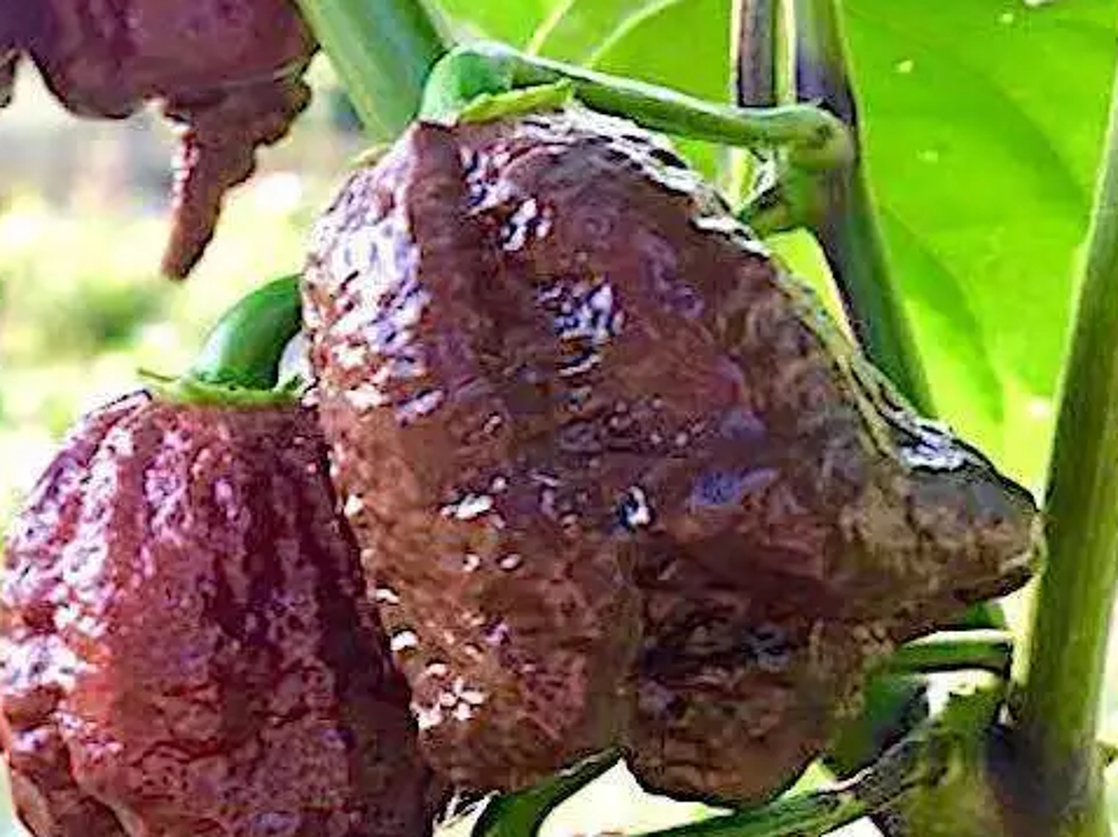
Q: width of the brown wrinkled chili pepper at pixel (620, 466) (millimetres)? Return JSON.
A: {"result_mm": 47}
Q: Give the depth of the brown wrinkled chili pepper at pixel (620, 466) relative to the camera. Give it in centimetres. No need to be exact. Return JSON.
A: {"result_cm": 28}
